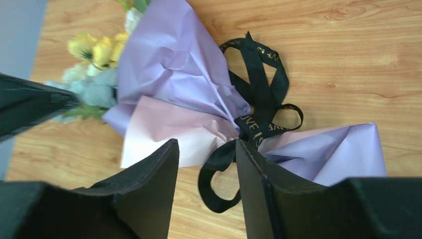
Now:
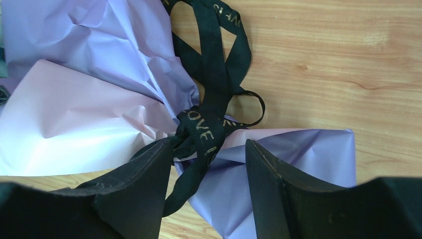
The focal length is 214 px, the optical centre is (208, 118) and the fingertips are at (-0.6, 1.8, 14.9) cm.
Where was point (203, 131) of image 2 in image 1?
[256, 133]
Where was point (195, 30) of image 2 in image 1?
[243, 66]
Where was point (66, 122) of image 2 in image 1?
[165, 132]
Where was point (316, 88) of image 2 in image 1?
[345, 100]
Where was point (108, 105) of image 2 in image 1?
[190, 121]
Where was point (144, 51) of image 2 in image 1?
[213, 82]
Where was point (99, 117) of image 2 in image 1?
[187, 128]
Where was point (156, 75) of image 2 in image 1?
[222, 97]
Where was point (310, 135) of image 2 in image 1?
[342, 132]
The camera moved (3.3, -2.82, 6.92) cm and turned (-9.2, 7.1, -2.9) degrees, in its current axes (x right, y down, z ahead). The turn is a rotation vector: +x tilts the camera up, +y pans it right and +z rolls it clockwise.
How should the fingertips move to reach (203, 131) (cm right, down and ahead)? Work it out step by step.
Match in image 1: (256, 133)
Lens distortion: small
Without the rotation = (256, 133) rotated by (9.2, -7.1, 2.9) degrees = (229, 100)
Shift in y = 100 - 131 = -31 px
Pixels from centre = 100 - 118 = -18 px
Depth = (focal length * move down - pixels from centre * move ahead) / shift = (214 * (-2.82) - (-18) * 6.92) / (-31) = (-603.48 - (-124.56)) / (-31) = -478.92 / (-31) = 15.4 cm
Right of the camera = (x - centre x) * depth / focal length = (203 - 208) * 15.4 / 214 = -0.4 cm
Down from the camera = (y - centre y) * depth / focal length = (131 - 118) * 15.4 / 214 = 0.9 cm
Offset = (right, down, depth) - fingertips = (-0.4, 0.9, 15.4) - (-0.6, 1.8, 14.9) = (0.2, -0.9, 0.5) cm
Between the fingers? maybe
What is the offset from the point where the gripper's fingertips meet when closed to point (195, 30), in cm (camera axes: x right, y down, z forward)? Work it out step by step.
Match in image 1: (243, 66)
Lens distortion: small
Without the rotation = (243, 66) rotated by (9.2, -7.1, 2.9) degrees = (221, 30)
Shift in x = 221 - 195 = 26 px
Pixels from centre = 221 - 208 = 13 px
Depth = (focal length * move right - pixels from centre * move ahead) / shift = (214 * 3.3 - 13 * 6.92) / 26 = (706.2 - 89.96) / 26 = 616.24 / 26 = 23.7 cm
Right of the camera = (x - centre x) * depth / focal length = (195 - 208) * 23.7 / 214 = -1.4 cm
Down from the camera = (y - centre y) * depth / focal length = (30 - 118) * 23.7 / 214 = -9.7 cm
Offset = (right, down, depth) - fingertips = (-1.4, -9.7, 23.7) - (-0.6, 1.8, 14.9) = (-0.8, -11.5, 8.8) cm
Between the fingers? no
